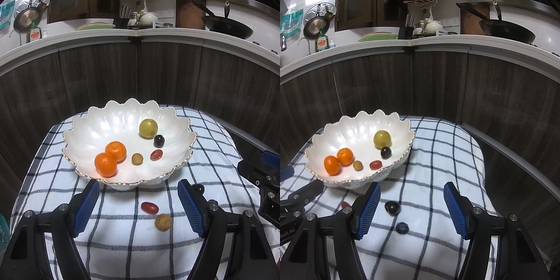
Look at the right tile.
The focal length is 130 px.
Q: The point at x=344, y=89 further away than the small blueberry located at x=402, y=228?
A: Yes
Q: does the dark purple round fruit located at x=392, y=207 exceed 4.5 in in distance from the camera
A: Yes
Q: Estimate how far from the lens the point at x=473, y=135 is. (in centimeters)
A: Approximately 54.5 cm
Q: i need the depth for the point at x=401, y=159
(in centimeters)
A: Approximately 24.1 cm
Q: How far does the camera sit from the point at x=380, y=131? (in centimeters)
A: Approximately 33.2 cm
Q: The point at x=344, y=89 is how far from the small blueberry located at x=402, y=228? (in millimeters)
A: Approximately 630 mm
